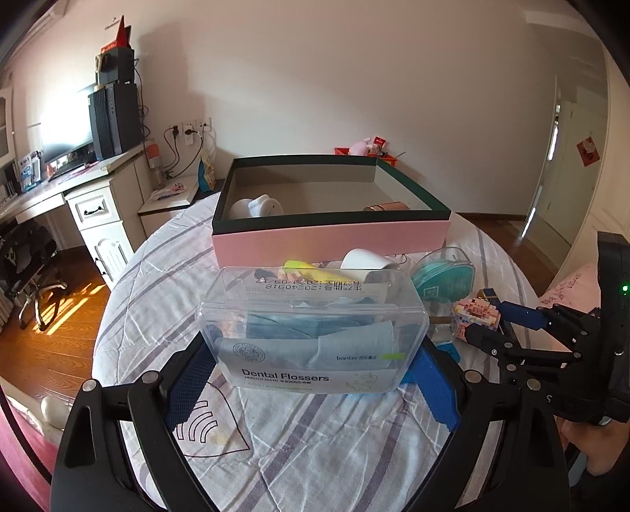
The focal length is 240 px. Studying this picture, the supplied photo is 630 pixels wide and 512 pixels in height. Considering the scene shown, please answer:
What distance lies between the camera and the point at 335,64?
1063 millimetres

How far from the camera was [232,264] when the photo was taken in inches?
9.75

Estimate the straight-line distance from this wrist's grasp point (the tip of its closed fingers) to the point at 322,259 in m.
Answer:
0.141

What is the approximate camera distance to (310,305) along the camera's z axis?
8.7 centimetres

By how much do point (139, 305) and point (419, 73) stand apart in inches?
72.10

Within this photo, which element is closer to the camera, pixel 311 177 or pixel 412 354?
pixel 412 354

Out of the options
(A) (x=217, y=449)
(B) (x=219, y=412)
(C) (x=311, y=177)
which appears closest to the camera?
(A) (x=217, y=449)

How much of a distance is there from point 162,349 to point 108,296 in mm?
1409

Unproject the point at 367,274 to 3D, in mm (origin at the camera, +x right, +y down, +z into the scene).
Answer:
(25, 7, 103)

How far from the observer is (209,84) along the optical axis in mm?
987

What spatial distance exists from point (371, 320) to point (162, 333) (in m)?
0.182

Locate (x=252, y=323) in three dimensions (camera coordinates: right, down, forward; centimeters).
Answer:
(-2.1, 2.3, 8.6)

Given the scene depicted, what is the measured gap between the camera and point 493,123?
4.634 feet

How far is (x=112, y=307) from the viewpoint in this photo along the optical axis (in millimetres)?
192

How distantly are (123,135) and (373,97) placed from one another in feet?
4.651

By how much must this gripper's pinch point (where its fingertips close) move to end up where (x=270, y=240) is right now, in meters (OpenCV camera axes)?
(-0.038, -0.053, 0.109)

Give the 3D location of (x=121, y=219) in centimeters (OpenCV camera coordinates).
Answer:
(-82.1, -17.1, 81.6)

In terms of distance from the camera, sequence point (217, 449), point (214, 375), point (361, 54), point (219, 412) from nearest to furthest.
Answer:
point (217, 449) < point (219, 412) < point (214, 375) < point (361, 54)

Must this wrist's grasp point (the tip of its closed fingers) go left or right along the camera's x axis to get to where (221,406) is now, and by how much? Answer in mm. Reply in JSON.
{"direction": "left", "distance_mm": 60}

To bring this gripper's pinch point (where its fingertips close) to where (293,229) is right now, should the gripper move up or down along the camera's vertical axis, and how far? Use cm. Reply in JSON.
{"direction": "up", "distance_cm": 6.4}

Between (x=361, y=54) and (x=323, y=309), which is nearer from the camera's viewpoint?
(x=323, y=309)

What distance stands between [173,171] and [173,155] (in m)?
0.100

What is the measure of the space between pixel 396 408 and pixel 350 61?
5.160 feet

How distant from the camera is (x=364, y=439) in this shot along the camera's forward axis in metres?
0.122

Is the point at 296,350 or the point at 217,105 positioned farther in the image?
the point at 217,105

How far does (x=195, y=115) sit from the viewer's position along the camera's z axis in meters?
1.077

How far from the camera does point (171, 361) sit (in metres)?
0.076
